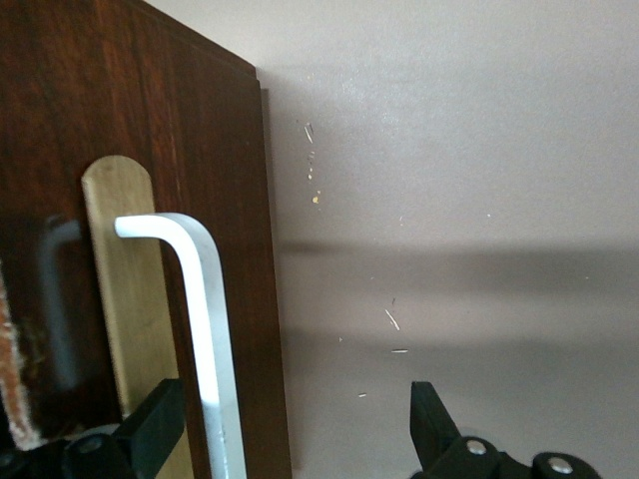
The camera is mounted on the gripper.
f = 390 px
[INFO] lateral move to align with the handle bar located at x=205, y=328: left by 1 inch
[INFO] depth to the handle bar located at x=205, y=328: 5 inches
